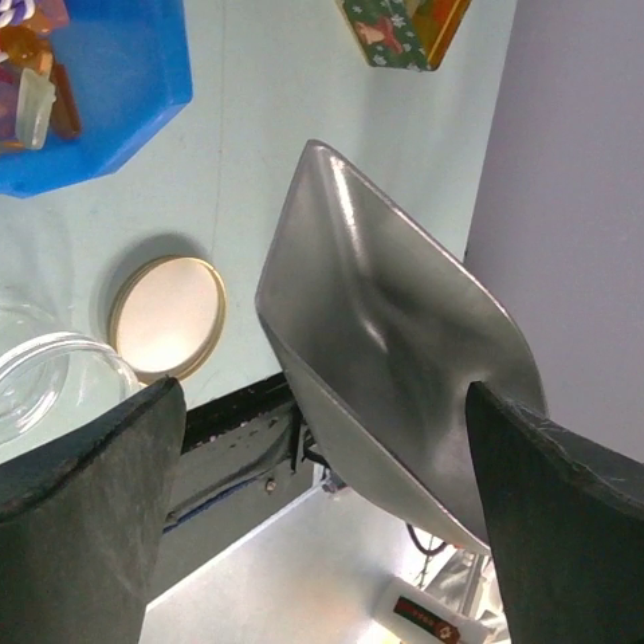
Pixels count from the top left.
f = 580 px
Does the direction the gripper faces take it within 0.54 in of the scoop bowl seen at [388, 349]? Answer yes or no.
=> No
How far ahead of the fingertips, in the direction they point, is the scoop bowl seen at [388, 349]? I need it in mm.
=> 30
